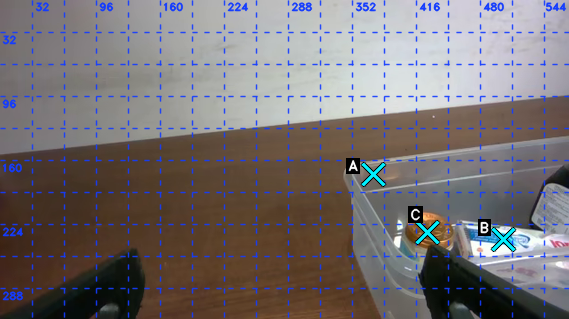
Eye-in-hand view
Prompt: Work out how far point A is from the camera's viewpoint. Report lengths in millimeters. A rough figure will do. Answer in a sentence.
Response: Seen from the camera, point A lies at a depth of 286 millimeters.

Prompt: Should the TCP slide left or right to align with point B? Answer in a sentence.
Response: The lateral correction needed for point B is to the right.

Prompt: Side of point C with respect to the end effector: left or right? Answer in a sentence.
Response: Relative to the gripper, point C is on the right.

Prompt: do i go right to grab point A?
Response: yep

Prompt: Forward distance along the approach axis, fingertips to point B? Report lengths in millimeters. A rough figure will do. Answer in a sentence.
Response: Only counting the approach direction, point B is forward of the fingertip plane by 135 millimeters.

